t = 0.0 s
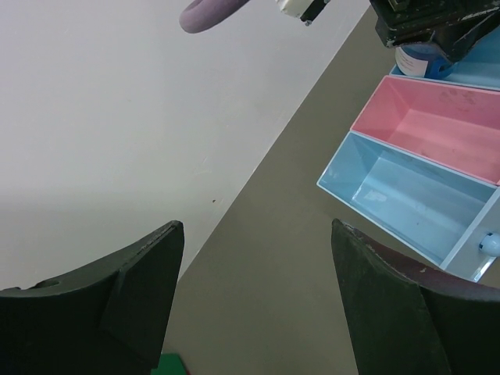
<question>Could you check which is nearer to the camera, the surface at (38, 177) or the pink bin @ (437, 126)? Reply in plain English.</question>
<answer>Looks like the pink bin @ (437, 126).</answer>
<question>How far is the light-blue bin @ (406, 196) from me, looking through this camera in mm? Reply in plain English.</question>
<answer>I'd say 347 mm.</answer>
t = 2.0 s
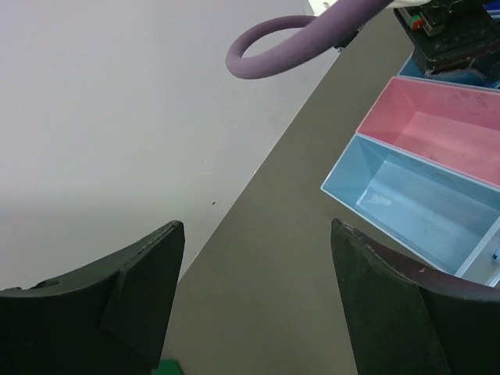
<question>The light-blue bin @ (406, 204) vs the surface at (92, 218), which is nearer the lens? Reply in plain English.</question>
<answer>The light-blue bin @ (406, 204) is in front.</answer>
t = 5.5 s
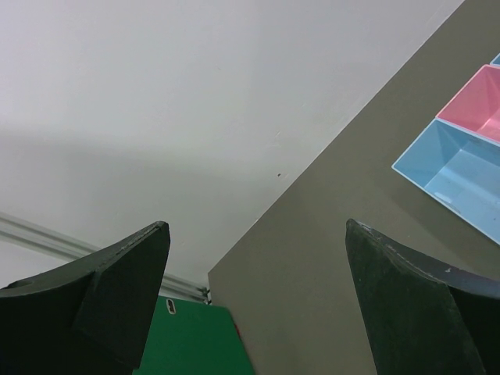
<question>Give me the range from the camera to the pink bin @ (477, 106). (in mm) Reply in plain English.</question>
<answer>That's 360 mm.</answer>
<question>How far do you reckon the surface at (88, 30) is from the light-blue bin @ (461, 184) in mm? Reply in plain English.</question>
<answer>Roughly 519 mm.</answer>
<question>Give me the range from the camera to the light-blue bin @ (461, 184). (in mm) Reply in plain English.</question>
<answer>364 mm from the camera.</answer>
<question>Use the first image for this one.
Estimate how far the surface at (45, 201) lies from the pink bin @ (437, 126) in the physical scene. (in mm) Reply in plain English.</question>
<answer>Roughly 544 mm.</answer>
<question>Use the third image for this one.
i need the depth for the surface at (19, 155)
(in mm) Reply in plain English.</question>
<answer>I'd say 474 mm.</answer>
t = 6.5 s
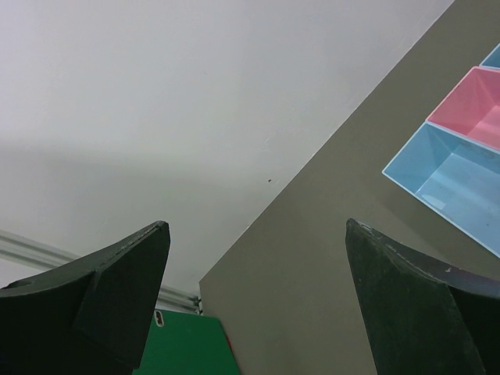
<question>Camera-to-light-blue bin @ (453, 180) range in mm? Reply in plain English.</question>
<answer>Roughly 358 mm from the viewpoint.</answer>
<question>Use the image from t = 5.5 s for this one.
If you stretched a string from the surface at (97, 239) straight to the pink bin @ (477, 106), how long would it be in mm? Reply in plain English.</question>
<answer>Somewhere around 650 mm.</answer>
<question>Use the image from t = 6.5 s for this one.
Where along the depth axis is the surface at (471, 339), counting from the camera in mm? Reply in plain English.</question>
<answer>61 mm from the camera.</answer>
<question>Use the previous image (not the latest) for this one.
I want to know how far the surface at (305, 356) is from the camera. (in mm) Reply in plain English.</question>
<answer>The camera is 415 mm from the surface at (305, 356).</answer>
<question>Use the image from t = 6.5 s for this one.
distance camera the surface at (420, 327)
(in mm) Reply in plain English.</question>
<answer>Estimated at 80 mm.</answer>
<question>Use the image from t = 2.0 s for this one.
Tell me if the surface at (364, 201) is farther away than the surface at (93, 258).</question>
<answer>no</answer>
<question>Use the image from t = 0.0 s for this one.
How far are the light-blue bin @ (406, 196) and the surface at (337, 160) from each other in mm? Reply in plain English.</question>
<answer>roughly 88 mm</answer>
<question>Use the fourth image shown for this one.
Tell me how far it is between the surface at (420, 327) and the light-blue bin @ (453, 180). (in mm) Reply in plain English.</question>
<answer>About 341 mm apart.</answer>
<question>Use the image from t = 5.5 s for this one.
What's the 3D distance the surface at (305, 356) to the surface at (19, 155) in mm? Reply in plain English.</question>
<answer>It's about 524 mm.</answer>
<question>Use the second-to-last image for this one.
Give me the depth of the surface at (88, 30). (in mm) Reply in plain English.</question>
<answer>It's roughly 408 mm from the lens.</answer>
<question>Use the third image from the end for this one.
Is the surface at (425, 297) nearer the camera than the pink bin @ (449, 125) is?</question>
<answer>yes</answer>
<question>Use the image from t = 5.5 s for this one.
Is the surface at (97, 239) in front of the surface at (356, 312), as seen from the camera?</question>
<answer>no</answer>
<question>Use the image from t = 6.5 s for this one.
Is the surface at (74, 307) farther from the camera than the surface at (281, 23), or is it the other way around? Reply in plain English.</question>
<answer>The surface at (281, 23), I'd say.</answer>
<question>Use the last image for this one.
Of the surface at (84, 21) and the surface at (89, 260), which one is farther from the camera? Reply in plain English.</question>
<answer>The surface at (84, 21), by depth.</answer>
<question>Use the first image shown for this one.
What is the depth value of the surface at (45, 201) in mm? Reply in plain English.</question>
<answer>Somewhere near 451 mm.</answer>
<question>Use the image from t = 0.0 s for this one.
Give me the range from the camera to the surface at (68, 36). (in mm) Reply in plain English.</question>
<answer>About 375 mm.</answer>
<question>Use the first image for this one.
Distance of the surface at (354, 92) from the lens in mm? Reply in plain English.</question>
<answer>The surface at (354, 92) sits about 476 mm away.</answer>
